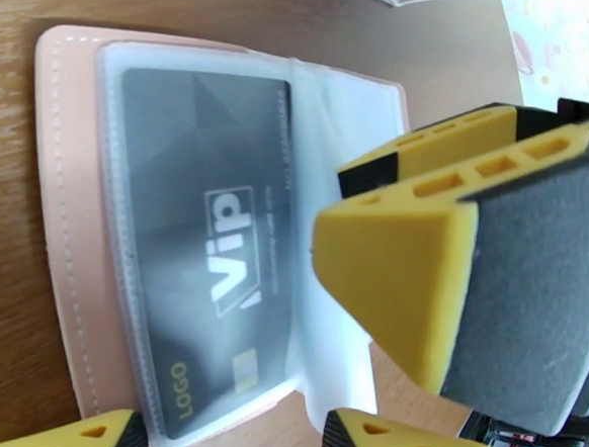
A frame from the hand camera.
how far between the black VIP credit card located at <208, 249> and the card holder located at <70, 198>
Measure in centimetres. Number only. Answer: 3.4
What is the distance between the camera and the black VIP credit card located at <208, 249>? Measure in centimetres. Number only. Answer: 9.7
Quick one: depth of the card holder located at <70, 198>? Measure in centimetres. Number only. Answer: 7.6
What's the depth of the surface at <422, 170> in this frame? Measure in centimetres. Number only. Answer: 11.4
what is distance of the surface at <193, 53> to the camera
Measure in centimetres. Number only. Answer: 9.4
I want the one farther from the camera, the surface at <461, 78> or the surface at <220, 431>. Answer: surface at <461, 78>
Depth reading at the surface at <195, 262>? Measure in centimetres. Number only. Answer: 9.5
